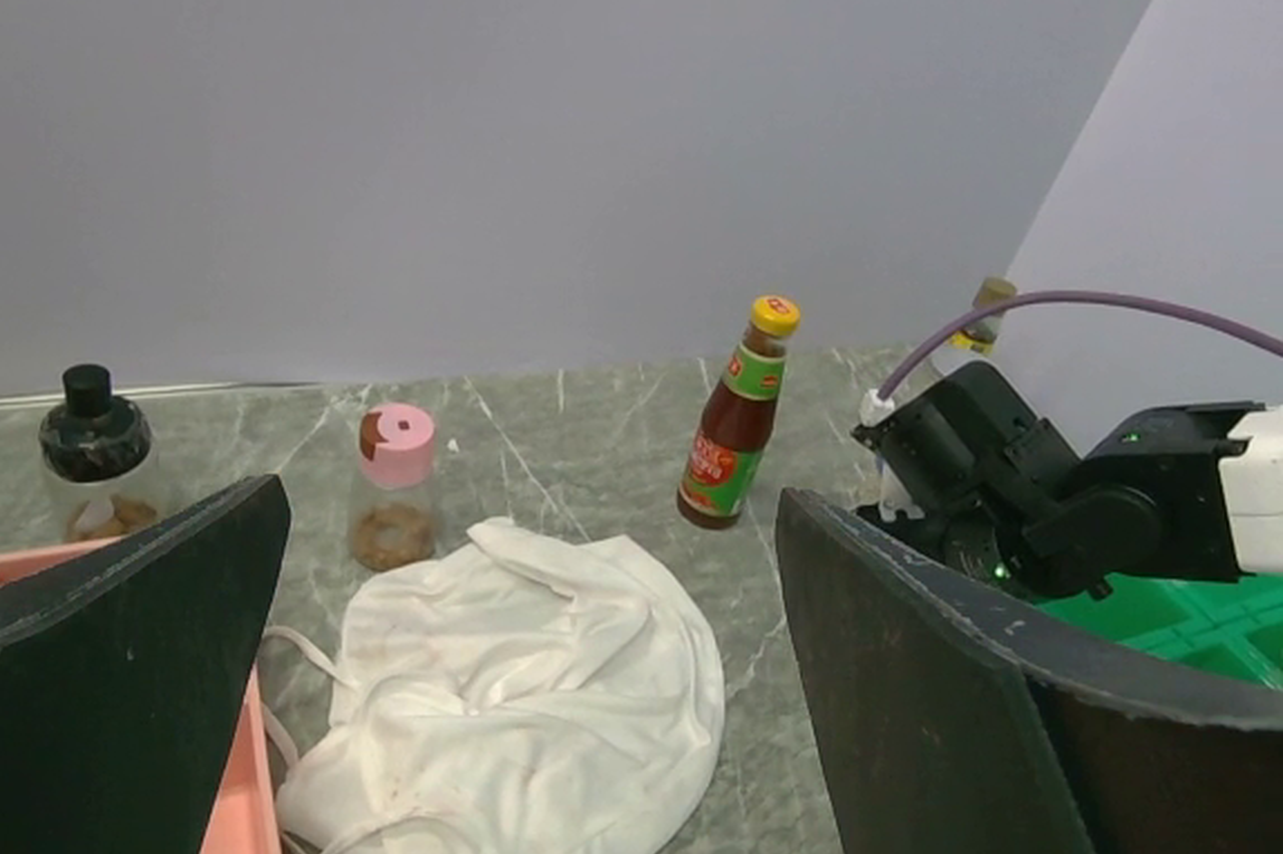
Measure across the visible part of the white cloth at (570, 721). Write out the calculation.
True span ≈ 23.9 cm
Opposite edges: (328, 734), (723, 714)
Apparent span = √((723 − 328)² + (734 − 714)²) = 396 px
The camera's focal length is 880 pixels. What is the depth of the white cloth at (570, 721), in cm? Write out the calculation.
Depth = focal length × true span ÷ apparent span = 880 × 23.9 ÷ 396 = 53.1 cm
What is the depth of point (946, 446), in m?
0.434
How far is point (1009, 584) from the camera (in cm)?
42.6
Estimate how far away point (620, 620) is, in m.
0.568
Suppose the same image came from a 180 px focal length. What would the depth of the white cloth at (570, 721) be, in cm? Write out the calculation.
Depth = focal length × true span ÷ apparent span = 180 × 23.9 ÷ 396 = 10.9 cm
